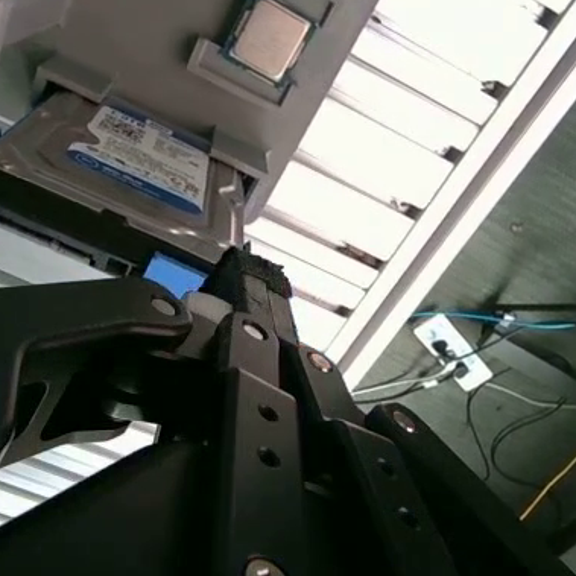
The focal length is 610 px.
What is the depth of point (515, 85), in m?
0.330
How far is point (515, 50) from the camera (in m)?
0.321
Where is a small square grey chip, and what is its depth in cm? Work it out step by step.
Location: (269, 35)
Edges: (241, 22), (298, 55)
Apparent span = √((298 − 241)² + (55 − 22)²) = 66 px
Physical span ≈ 3.3 cm
Distance = focal length × physical span ÷ apparent span = 610 × 3.3 ÷ 66 = 30.5 cm
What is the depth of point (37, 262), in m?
0.401
